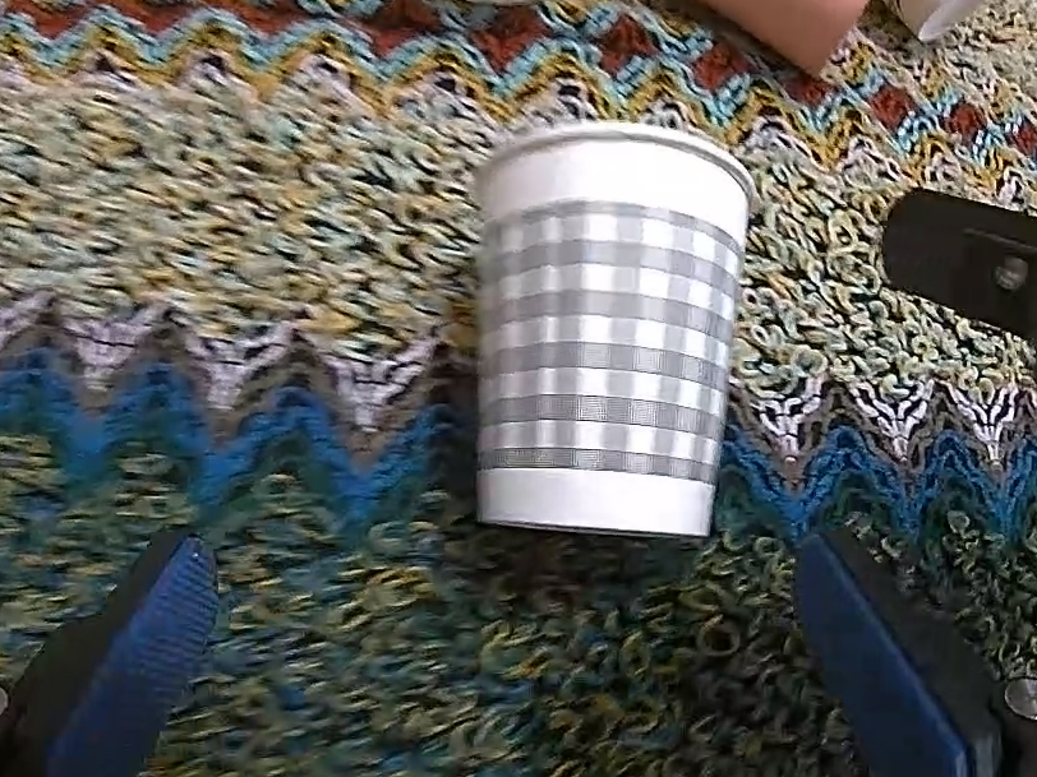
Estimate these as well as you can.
### real length of the grey-and-white checked paper cup?
It measures roughly 0.085 m.

### Find the true width of the grey-and-white checked paper cup.
Around 0.056 m, I'd say.

### What's the distance between the knitted cloth at (114, 239) and the grey-and-white checked paper cup at (611, 239)?
0.151 m or so.

